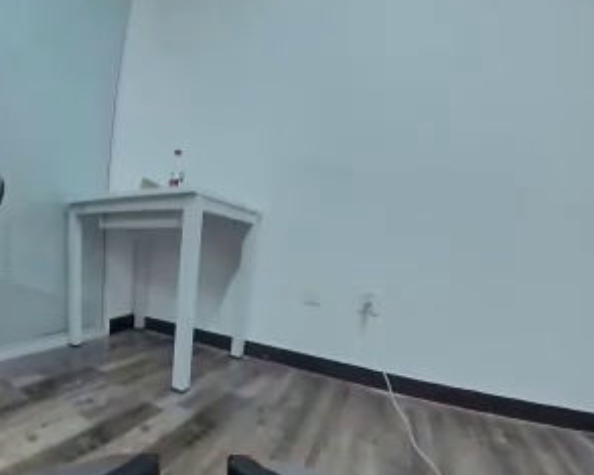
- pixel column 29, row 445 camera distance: 46 cm
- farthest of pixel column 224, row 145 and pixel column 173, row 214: pixel column 224, row 145
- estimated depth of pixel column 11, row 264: 97 cm
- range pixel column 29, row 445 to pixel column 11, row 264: 91 cm
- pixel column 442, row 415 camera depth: 118 cm
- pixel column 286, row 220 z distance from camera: 155 cm
